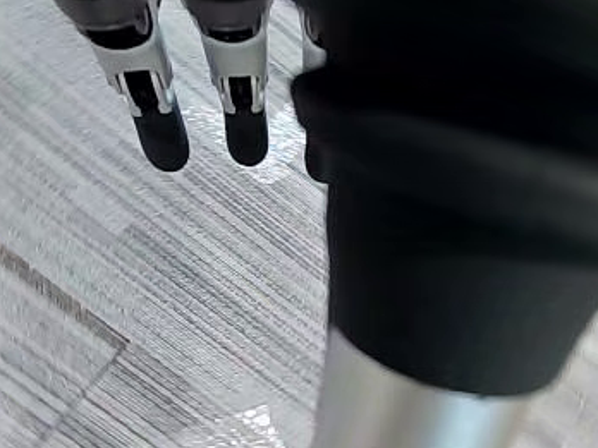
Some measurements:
Q: Does the camera see the spot at (64, 160) from a shorter distance than the spot at (595, 196)? (yes/no)
A: no
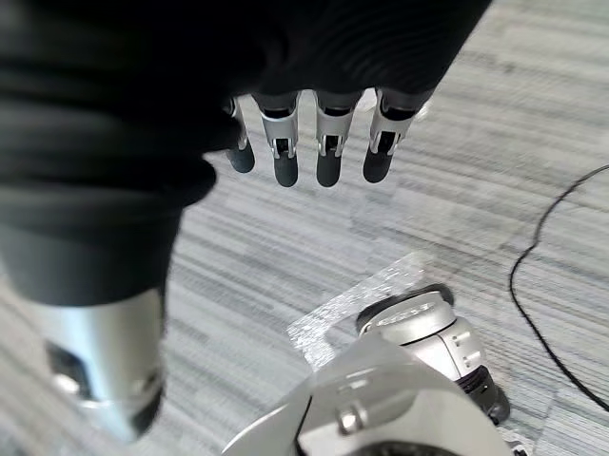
Q: Does the camera see the spot at (346, 59) from a shorter distance than the spot at (548, 201)? (yes/no)
A: yes
